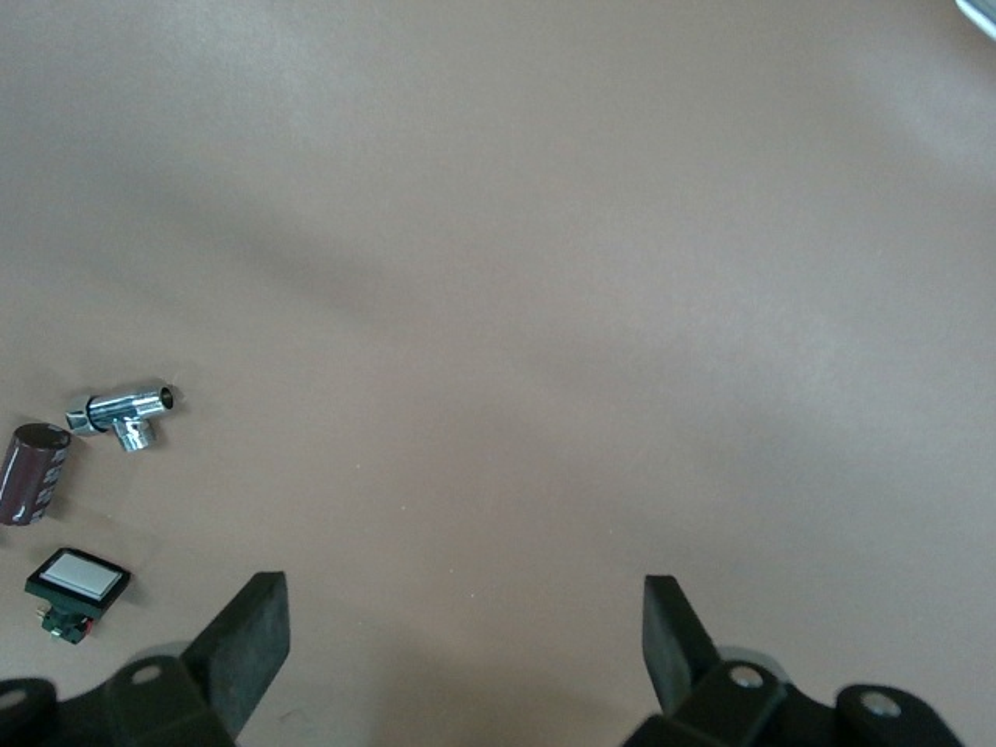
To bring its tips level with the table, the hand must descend 0.238 meters.
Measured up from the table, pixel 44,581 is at 0.030 meters.
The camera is 0.380 meters above the table.
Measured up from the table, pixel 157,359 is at 0.000 meters.
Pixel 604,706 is 0.000 meters above the table.
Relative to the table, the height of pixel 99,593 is 0.027 meters.
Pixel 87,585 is 0.024 meters above the table.
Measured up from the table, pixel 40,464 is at 0.022 meters.
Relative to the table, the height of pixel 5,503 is 0.025 meters.
